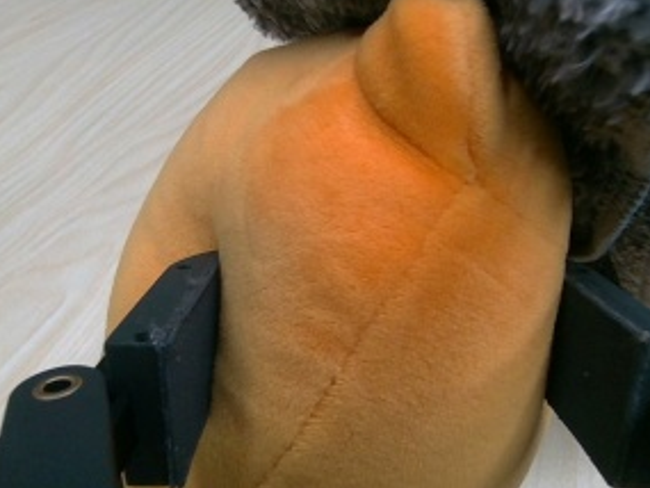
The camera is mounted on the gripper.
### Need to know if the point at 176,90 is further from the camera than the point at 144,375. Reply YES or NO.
YES.

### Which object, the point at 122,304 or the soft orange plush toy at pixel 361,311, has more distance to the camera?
The point at 122,304.

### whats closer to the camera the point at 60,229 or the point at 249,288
The point at 249,288.

